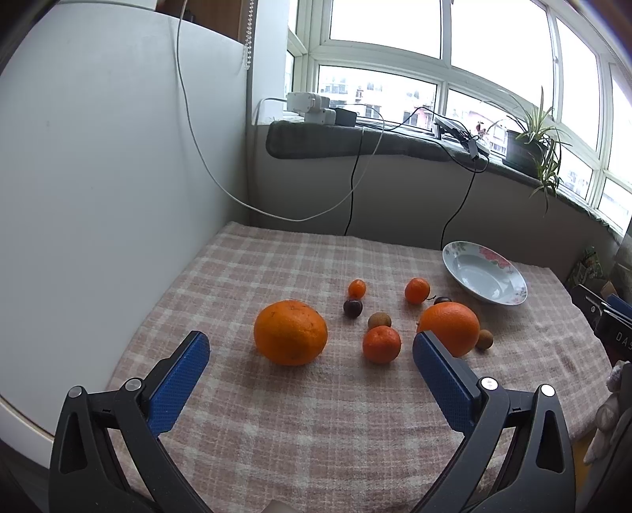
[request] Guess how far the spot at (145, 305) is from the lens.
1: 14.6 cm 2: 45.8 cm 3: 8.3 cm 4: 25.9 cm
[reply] 4
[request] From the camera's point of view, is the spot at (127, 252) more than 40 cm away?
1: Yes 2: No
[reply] 2
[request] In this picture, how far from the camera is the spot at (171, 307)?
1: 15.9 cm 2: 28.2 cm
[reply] 2
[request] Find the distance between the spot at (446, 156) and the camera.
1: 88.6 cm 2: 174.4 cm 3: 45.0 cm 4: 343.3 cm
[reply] 3
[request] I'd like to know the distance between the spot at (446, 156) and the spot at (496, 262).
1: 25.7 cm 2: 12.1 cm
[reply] 1
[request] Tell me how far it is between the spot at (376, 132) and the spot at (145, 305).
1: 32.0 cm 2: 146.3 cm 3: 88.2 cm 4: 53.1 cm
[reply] 4
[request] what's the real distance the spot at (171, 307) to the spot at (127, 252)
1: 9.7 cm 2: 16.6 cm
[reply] 1
